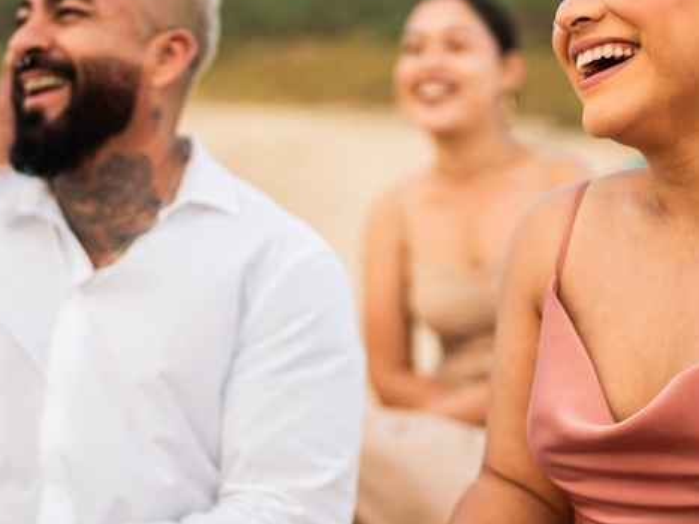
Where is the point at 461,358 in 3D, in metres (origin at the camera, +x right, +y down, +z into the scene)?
(0.35, 0.30, 4.77)

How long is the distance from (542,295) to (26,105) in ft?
3.88

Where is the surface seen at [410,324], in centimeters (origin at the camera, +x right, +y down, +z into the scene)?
(20, 20, 502)

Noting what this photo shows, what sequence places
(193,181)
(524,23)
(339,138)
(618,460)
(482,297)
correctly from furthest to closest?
1. (524,23)
2. (339,138)
3. (482,297)
4. (193,181)
5. (618,460)

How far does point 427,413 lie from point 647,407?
239cm

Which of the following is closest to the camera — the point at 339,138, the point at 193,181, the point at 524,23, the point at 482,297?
the point at 193,181

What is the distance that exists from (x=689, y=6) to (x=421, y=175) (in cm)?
291

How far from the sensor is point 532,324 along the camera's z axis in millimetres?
2360

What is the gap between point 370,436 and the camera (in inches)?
167

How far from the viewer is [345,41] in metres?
24.5

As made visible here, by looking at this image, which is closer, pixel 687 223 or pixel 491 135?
pixel 687 223

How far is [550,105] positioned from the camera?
1861 cm

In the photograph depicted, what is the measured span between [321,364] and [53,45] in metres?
0.85

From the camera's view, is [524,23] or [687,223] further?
[524,23]

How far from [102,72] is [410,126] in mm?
15713

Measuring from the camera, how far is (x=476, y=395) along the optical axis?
4.43m

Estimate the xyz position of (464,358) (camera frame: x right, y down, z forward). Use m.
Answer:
(0.36, 0.30, 4.75)

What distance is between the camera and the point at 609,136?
7.18 feet

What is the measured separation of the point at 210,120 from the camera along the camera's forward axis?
1953cm

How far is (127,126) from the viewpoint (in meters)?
3.02

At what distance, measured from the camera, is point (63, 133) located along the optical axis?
9.77 ft

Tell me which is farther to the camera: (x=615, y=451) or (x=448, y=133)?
(x=448, y=133)

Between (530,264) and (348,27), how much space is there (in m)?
23.2
